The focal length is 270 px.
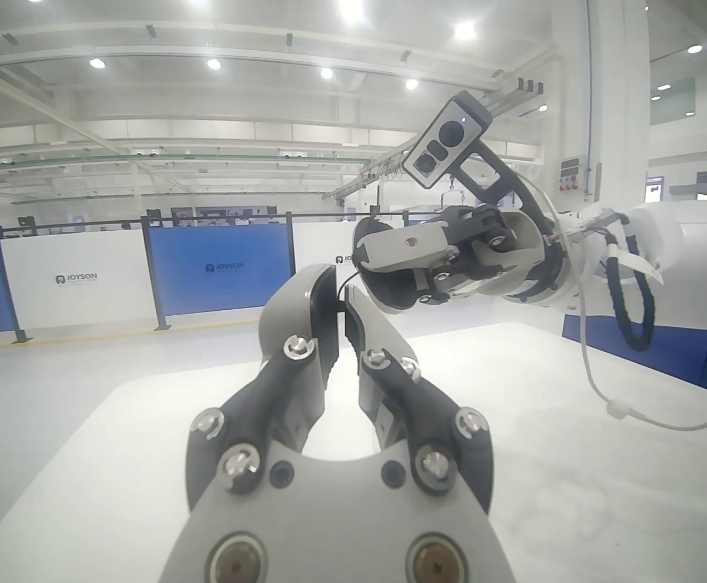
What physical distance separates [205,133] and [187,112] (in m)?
0.53

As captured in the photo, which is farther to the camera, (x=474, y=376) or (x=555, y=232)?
(x=474, y=376)

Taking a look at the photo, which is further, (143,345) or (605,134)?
(605,134)

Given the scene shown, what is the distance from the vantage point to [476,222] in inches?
5.90

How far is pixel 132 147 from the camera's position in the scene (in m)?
4.89

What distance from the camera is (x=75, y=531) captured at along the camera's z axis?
226 mm

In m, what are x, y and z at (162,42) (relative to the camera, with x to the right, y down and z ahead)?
(-2.399, -3.284, 3.177)

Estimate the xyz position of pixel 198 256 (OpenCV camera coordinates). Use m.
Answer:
(-1.545, -0.361, 2.776)

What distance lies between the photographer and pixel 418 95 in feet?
16.38

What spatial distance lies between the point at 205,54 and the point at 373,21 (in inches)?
99.22

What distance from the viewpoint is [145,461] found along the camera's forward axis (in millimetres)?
320

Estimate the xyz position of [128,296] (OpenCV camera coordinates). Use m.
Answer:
(-2.246, 0.056, 2.670)

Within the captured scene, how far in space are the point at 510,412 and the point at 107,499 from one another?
53.4 cm

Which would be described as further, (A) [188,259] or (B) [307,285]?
(A) [188,259]

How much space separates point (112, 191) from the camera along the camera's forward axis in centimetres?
524.3

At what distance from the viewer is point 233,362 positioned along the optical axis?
207.0cm

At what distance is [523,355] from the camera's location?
566 mm

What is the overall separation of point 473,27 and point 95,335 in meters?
7.06

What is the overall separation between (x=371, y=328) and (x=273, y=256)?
3025mm

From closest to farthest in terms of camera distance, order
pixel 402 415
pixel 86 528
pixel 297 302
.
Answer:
pixel 402 415 < pixel 297 302 < pixel 86 528

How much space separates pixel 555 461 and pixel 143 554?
44.8 cm

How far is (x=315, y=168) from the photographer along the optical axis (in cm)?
636.1

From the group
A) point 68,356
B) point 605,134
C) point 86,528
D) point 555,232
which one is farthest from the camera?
point 605,134
